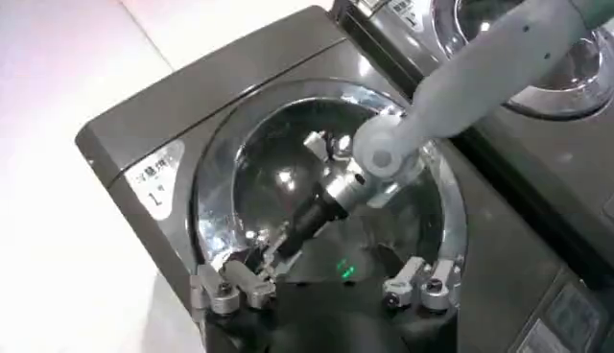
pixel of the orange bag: Orange bag not visible.
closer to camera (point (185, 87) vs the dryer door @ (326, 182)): dryer door @ (326, 182)
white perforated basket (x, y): Can't see any white perforated basket.
